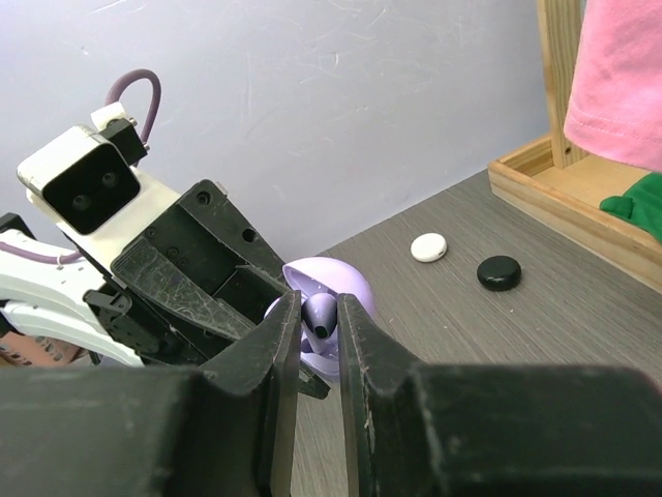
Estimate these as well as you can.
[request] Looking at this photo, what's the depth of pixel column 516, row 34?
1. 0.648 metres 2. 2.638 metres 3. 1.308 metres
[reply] 1
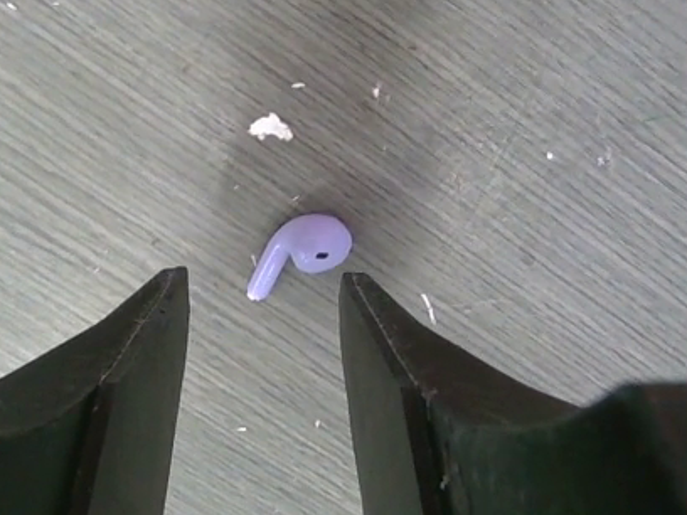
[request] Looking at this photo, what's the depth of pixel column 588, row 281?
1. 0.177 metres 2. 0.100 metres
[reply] 1
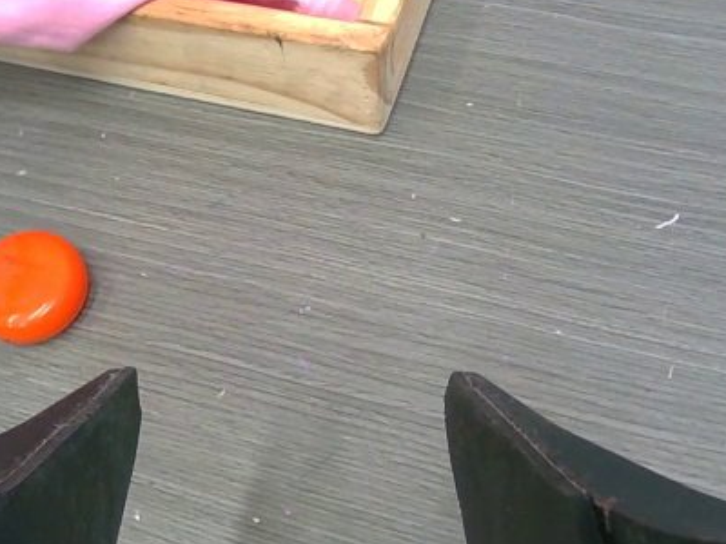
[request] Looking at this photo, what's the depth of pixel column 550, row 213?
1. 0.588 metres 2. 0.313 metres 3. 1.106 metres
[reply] 2
